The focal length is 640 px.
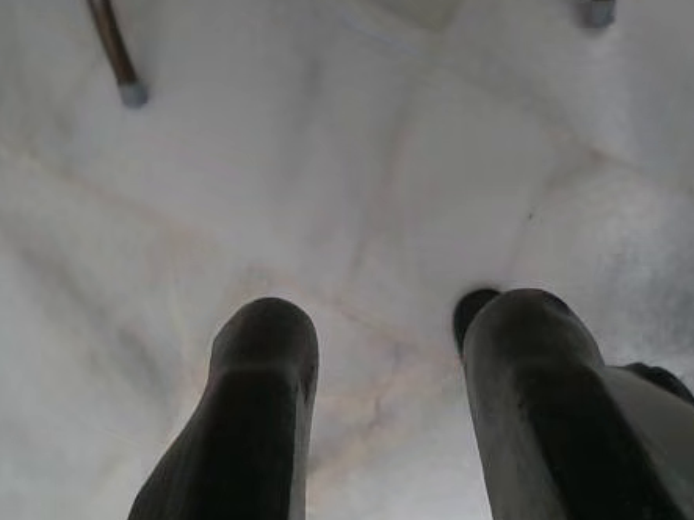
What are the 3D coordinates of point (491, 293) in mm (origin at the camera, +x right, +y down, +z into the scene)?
(137, 32, 608)

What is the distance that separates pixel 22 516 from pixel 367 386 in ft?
1.33

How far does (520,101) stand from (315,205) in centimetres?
21.6

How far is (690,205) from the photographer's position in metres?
0.59

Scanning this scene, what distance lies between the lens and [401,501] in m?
0.62

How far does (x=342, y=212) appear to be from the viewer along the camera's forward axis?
625 mm

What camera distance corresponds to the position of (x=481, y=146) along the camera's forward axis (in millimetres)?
610

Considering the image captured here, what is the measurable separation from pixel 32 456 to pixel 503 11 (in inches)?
25.80

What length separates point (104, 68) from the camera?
0.65 m

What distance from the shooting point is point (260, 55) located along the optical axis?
2.083 feet

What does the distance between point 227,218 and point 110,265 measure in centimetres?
13.3

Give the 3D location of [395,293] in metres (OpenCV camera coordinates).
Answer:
(0.047, 0.033, 0.620)

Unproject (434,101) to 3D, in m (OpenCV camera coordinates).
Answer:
(0.083, -0.149, 0.615)

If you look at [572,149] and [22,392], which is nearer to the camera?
[572,149]

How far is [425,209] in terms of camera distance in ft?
2.02

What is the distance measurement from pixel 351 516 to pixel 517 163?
15.00 inches

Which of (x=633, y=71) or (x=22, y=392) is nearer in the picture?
(x=633, y=71)

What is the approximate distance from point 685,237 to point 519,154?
170 millimetres

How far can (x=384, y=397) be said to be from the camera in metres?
0.62

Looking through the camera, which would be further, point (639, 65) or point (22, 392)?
point (22, 392)

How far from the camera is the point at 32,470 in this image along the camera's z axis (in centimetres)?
67.0
